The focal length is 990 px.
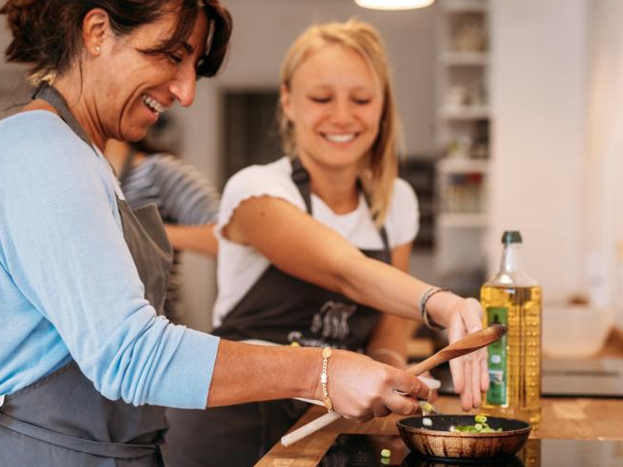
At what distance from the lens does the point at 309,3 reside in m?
8.17

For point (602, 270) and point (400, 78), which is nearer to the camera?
point (602, 270)

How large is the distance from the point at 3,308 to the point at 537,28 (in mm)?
4574

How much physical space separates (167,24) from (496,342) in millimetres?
753

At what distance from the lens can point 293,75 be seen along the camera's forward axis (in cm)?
228

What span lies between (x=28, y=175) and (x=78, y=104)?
0.73ft

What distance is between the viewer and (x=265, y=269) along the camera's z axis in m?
2.16

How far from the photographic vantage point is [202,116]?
8183 mm

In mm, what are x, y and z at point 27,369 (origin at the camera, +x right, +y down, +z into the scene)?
(-393, 188, 1364)

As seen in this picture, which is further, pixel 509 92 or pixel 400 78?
pixel 400 78

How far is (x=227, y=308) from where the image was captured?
2.21 metres

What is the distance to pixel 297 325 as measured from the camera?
85.0 inches

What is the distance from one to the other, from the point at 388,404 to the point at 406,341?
1.00 metres

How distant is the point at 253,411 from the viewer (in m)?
2.08

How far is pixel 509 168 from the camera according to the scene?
5447 mm

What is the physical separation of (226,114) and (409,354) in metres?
5.58

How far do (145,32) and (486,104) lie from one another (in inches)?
197

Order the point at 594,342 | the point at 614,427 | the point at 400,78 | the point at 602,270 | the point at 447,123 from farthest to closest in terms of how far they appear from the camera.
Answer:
the point at 400,78
the point at 447,123
the point at 602,270
the point at 594,342
the point at 614,427

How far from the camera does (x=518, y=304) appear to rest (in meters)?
1.70

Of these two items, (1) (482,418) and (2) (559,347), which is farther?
(2) (559,347)

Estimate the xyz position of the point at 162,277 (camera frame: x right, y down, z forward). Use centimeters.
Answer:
(-23, 7, 156)

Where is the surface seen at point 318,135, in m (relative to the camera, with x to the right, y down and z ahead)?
(0.02, -0.22, 2.18)

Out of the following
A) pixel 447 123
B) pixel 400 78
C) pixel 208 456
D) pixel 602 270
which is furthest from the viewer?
pixel 400 78
